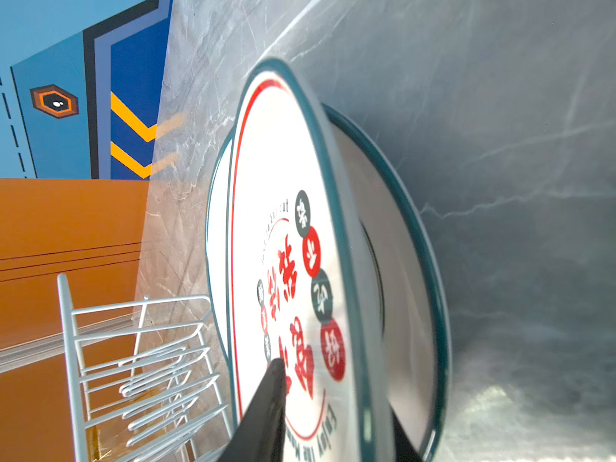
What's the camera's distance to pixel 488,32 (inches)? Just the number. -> 3.1
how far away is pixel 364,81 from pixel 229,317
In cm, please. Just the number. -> 16.9
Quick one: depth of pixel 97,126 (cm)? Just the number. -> 40.5
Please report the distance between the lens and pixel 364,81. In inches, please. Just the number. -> 4.6
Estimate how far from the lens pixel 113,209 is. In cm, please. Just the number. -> 54.0
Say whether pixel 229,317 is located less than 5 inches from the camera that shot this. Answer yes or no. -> no
